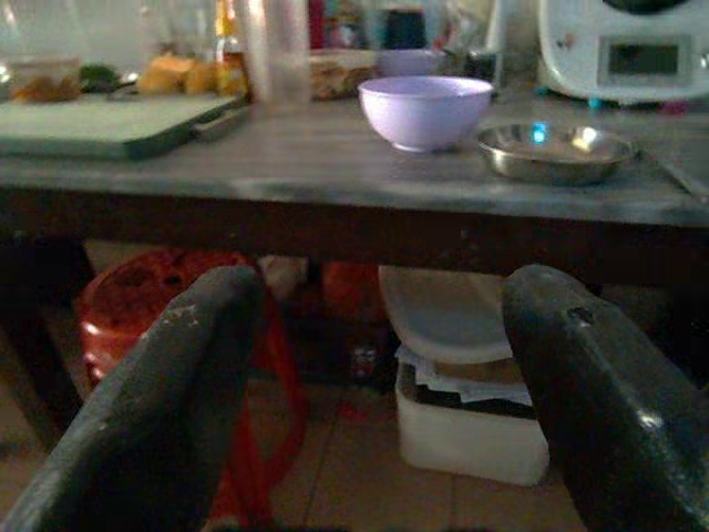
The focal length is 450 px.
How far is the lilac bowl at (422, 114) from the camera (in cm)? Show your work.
Physical size ≈ 11.9 cm
Edge pixels: (365, 114), (482, 114)
Apparent size = 482 - 365 = 117 px
Distance from the camera = focal length · physical size / apparent size = 450 · 11.9 / 117 = 45.8 cm
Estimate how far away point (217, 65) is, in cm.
72.6
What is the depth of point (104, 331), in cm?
62.6
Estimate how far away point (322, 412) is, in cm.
106.0
